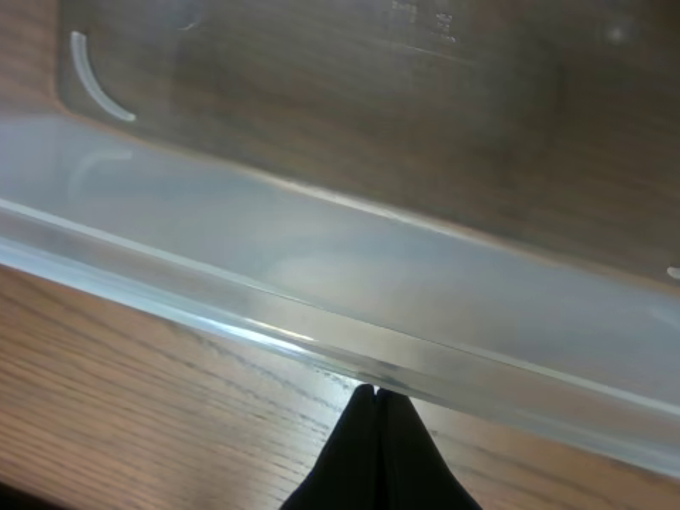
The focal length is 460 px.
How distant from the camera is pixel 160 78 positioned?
18.6 centimetres

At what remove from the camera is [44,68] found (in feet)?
0.644

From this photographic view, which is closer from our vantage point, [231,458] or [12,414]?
[231,458]

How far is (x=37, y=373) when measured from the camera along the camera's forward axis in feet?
0.784

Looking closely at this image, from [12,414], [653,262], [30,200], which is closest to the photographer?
[653,262]

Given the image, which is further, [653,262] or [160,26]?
[160,26]

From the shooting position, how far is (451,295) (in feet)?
0.579

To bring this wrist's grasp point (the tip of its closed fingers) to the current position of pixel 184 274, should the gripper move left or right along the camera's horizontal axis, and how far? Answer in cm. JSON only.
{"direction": "left", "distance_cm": 7.2}

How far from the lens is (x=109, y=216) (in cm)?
20.1

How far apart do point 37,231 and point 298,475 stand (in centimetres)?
15.9

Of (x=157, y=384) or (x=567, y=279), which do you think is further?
(x=157, y=384)

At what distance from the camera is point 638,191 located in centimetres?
15.6

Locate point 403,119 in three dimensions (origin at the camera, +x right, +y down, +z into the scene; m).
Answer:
(0.024, -0.050, 0.168)

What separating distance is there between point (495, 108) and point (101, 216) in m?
0.165

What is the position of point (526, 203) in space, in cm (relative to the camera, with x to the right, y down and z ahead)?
(6.9, -1.9, 16.5)

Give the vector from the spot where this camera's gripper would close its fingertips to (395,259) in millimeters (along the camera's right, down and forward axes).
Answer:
(15, -32, 84)

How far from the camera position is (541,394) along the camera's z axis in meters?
0.173

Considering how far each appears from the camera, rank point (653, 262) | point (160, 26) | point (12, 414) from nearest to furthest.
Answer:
point (653, 262)
point (160, 26)
point (12, 414)

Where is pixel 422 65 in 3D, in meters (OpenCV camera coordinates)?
(0.030, -0.068, 0.162)

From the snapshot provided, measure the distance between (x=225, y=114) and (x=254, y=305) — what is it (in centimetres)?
7.7

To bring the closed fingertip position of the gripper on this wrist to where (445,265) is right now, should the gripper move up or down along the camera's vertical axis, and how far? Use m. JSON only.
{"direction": "up", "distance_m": 0.030}

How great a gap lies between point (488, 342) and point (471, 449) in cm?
5.4

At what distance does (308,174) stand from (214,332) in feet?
0.263

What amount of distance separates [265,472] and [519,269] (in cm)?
15.3

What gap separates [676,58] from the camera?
0.143 m

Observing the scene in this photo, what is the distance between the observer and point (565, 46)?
0.150 metres

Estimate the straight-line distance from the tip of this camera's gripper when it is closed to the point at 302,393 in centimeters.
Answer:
11.9
